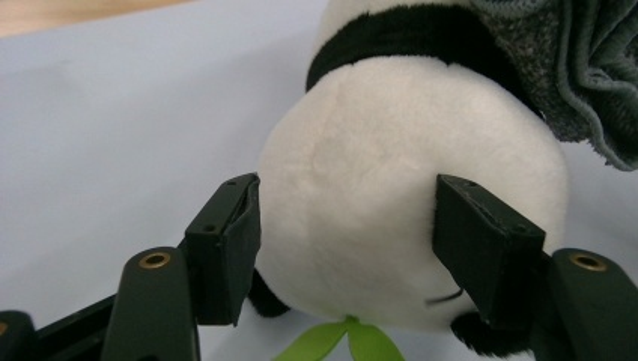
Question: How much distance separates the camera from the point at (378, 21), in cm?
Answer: 13.9

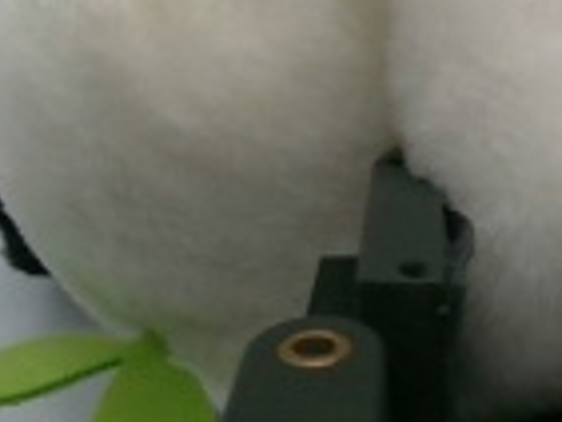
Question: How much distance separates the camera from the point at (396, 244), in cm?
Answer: 8.0

